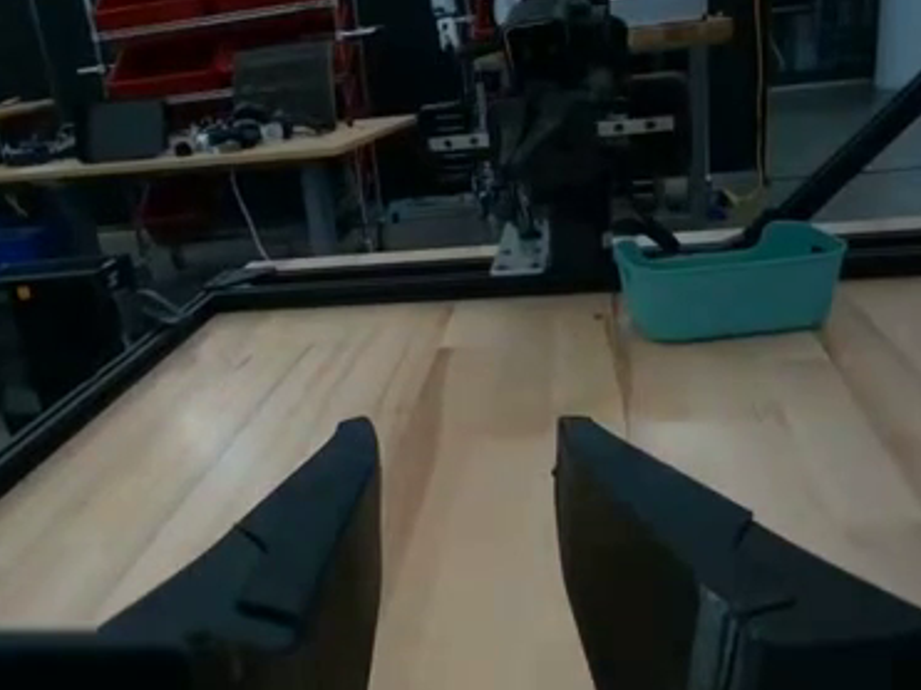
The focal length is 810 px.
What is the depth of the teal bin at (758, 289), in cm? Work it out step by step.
True size ≈ 15.3 cm
Edges: (624, 294), (841, 270)
Size in pixels = sqrt((841 - 624)^2 + (294 - 270)^2) = 218 px
Depth = focal length * true size / size in pixels = 810 * 15.3 / 218 = 56.8 cm
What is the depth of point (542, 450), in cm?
47.8
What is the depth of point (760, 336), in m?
0.588
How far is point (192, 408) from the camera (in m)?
0.608
